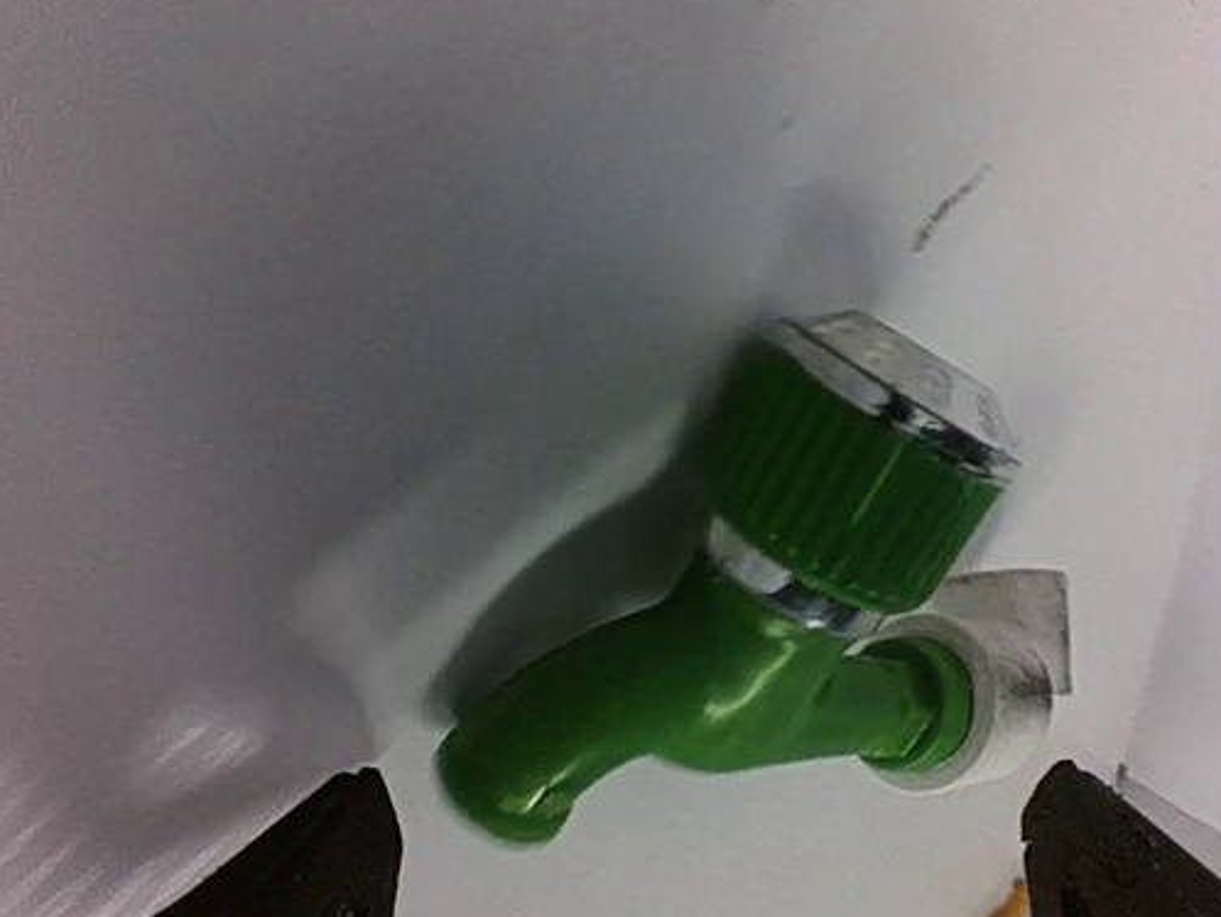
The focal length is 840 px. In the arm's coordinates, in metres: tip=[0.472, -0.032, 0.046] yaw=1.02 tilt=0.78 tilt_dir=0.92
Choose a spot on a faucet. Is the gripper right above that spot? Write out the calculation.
Faucet: at (793, 636)
Where the gripper would land: (632, 742)
Gap right in the picture ≈ 0.022 m
Gap up in the picture ≈ 0.010 m
Picture right, in the arm's axes = (cos(yaw), sin(yaw)) = (cos(1.02), sin(1.02)) = (0.523, 0.852)
Picture up, in the arm's axes = (-sin(yaw), cos(yaw)) = (-0.852, 0.523)
Move = gap right × picture right + gap up × picture up = 0.022 × (0.523, 0.852) + 0.010 × (-0.852, 0.523) = (0.003, 0.024) m
New position = tip + move = (0.472, -0.032) + (0.003, 0.024) = (0.475, -0.008) m
Length of the move = √(0.003² + 0.024²) = 0.024 m
Lined up (within 0.02 m)? 0.024 ≥ 0.02, so no
